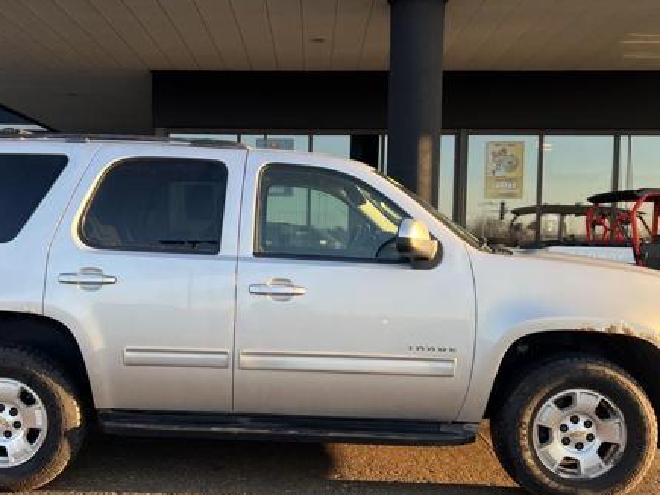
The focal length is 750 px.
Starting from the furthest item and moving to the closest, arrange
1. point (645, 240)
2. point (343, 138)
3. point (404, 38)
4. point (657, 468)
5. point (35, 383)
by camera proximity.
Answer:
1. point (343, 138)
2. point (645, 240)
3. point (404, 38)
4. point (657, 468)
5. point (35, 383)

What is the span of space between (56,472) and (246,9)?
19.5 feet

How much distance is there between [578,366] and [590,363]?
0.07 m

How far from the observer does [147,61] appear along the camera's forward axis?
439 inches

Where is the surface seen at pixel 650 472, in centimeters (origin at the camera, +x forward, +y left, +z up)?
(488, -201, -142)

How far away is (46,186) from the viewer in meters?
4.25

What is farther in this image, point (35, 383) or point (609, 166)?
point (609, 166)

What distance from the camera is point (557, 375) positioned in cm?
417

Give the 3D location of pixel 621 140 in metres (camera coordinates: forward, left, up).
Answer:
(12.48, -4.62, 1.69)

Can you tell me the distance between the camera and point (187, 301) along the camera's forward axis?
13.3 ft

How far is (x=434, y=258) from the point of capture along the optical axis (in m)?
4.17

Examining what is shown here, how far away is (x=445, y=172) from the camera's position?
1231 cm

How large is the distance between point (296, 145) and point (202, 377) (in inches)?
333

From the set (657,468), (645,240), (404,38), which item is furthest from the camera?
(645,240)

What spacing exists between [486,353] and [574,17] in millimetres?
6166

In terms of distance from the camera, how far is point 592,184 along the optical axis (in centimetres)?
1255

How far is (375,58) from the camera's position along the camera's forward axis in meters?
11.0

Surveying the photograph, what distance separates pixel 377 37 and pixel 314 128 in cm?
265

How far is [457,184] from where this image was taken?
40.2 ft

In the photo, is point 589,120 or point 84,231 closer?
point 84,231

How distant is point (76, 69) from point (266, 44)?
144 inches

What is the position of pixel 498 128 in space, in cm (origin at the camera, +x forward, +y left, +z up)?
(1225, -265, 188)

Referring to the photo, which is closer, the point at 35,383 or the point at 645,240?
the point at 35,383
